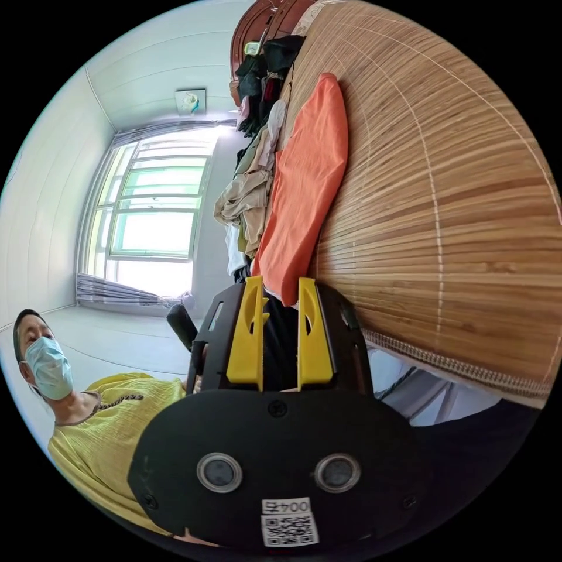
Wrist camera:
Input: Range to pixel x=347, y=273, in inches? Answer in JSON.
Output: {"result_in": 4.6}
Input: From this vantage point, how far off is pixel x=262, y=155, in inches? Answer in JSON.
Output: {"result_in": 22.2}
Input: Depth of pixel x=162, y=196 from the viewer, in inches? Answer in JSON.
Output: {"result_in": 63.2}
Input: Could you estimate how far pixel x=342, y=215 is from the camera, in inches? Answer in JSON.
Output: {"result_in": 5.1}
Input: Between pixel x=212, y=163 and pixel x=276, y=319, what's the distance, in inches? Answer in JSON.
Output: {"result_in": 90.1}
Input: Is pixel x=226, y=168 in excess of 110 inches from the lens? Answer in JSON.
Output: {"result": false}
